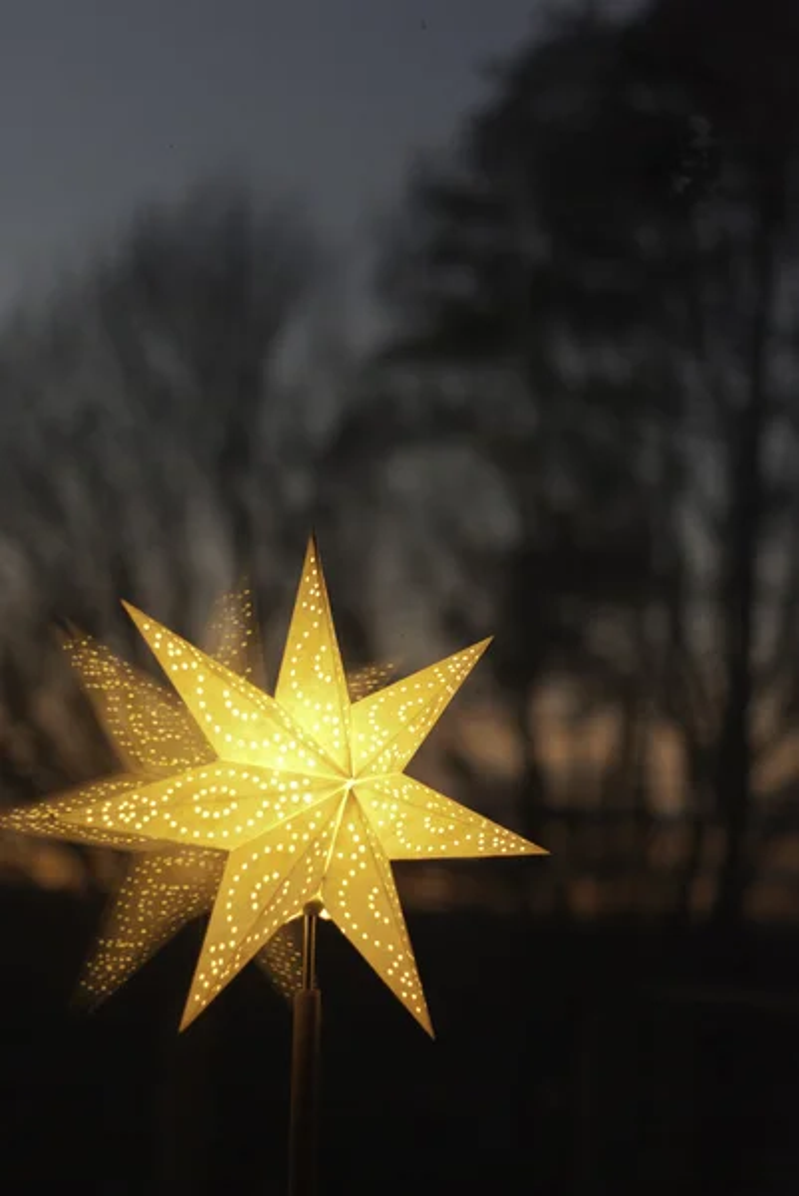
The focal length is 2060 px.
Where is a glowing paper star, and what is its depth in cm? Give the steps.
Position in the image: (301, 796)
Opposite edges: (134, 608), (429, 1031)
Size in the image = sqrt((429 - 134)^2 + (1031 - 608)^2) = 516 px
Real size ≈ 44.0 cm
Distance from the camera = focal length * real size / size in the image = 2060 * 44.0 / 516 = 175.7 cm
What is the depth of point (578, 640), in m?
2.031
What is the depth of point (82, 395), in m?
2.100
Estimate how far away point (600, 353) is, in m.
2.067
